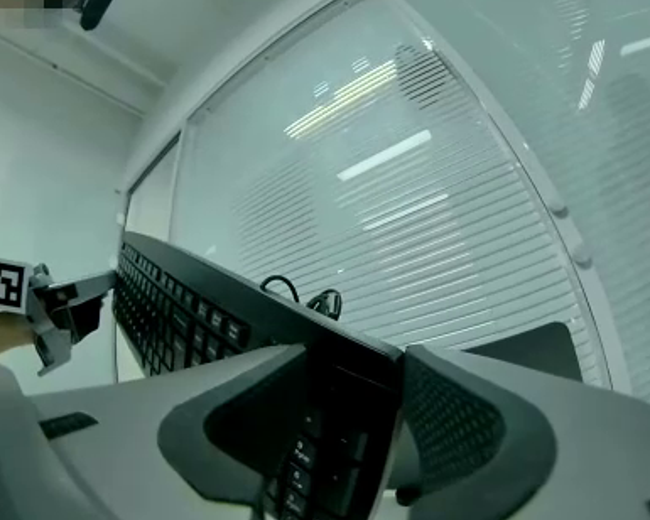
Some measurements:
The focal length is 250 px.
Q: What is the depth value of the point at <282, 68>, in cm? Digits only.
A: 89.3
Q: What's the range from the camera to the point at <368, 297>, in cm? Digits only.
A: 51.8
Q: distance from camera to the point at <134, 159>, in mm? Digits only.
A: 1676
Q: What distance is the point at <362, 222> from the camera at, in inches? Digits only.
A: 21.8
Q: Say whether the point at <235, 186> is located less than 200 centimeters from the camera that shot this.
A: yes
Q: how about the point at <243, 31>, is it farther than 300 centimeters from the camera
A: no
